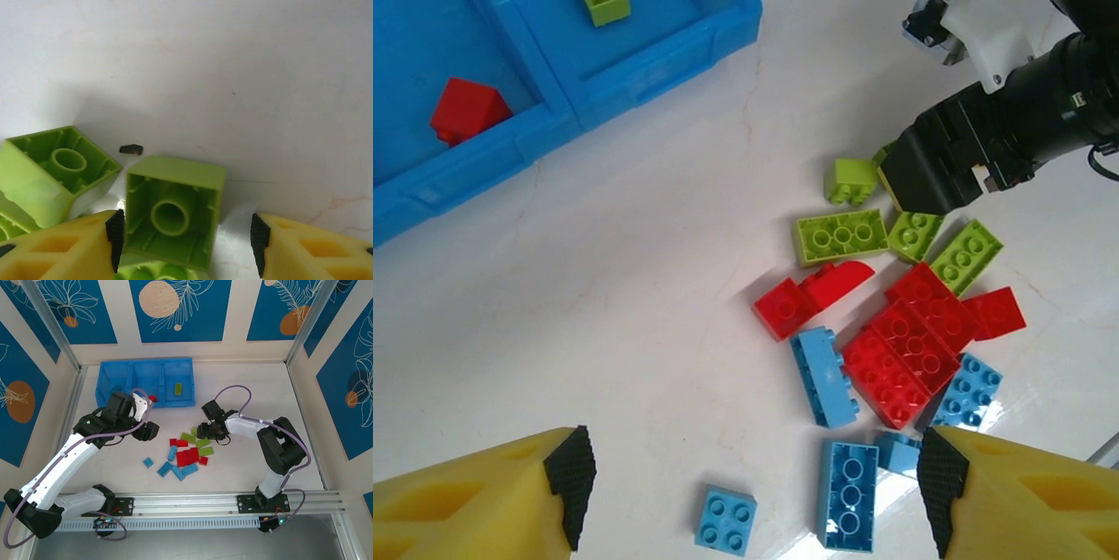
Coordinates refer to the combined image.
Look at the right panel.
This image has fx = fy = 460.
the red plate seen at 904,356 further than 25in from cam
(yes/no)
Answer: no
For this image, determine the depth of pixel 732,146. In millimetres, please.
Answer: 358mm
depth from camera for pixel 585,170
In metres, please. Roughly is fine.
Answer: 0.34m
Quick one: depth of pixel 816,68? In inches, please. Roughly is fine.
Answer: 15in
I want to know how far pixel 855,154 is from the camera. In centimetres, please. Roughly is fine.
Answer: 37cm
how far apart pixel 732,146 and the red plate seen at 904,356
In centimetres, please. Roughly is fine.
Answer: 20cm
